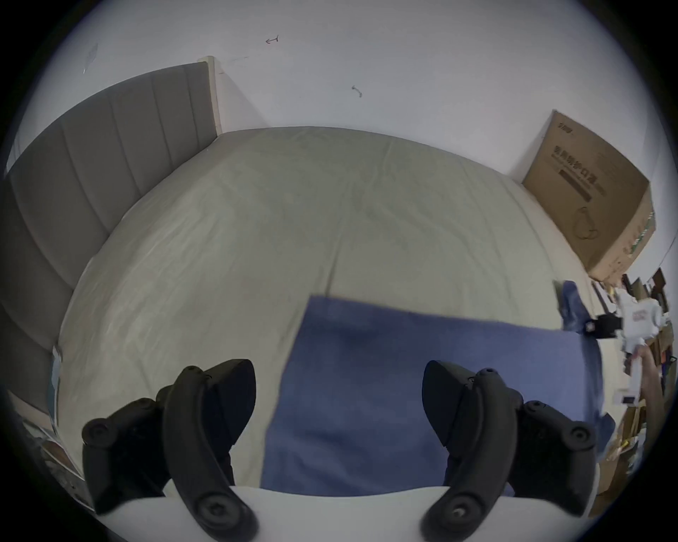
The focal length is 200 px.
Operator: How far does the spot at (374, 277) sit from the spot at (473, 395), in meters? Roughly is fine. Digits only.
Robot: 0.19
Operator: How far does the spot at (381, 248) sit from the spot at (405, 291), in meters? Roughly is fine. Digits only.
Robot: 0.07
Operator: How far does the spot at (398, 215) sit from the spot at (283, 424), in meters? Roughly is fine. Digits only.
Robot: 0.33
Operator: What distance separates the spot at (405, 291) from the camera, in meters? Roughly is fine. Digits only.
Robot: 0.23
